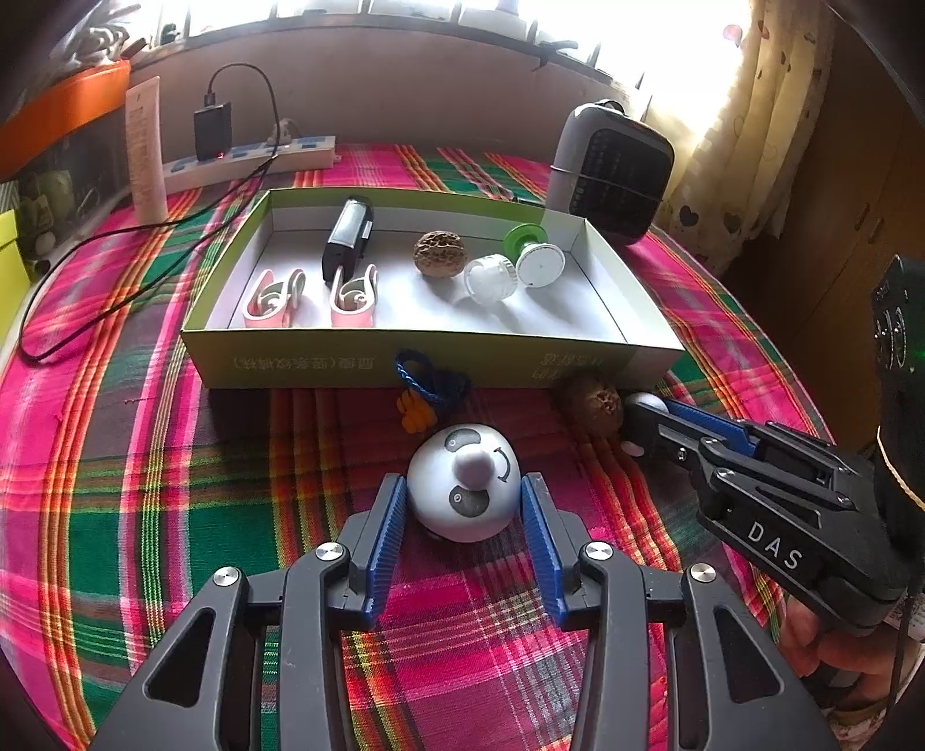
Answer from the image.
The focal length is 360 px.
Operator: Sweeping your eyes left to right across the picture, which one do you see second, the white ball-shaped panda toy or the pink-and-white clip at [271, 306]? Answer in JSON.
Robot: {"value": "the white ball-shaped panda toy"}
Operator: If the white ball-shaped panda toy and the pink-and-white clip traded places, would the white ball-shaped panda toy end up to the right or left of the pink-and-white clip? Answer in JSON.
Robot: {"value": "left"}
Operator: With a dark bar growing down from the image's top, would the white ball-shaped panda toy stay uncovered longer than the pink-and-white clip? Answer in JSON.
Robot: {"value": "yes"}
